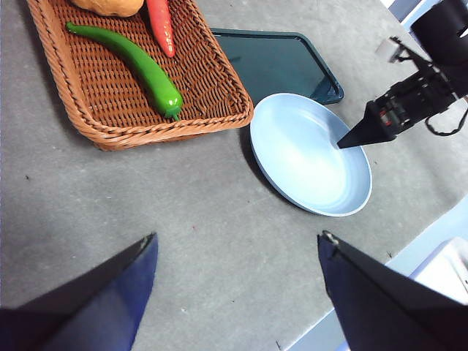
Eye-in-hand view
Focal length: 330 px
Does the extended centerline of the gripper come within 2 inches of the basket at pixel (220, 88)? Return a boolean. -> True
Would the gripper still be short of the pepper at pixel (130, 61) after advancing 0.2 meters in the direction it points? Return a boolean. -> True
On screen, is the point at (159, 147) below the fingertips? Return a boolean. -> False.
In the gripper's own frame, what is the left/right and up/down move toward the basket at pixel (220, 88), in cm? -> 2.3 centimeters to the left; 3.1 centimeters up.
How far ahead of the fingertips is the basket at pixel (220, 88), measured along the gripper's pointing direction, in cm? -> 29.9 centimeters.
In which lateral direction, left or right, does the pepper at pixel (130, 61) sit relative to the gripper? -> Left.
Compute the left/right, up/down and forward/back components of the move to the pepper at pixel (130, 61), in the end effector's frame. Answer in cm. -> 12.4 centimeters to the left; 6.1 centimeters up; 28.5 centimeters forward.
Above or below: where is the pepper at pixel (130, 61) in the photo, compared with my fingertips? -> Above.
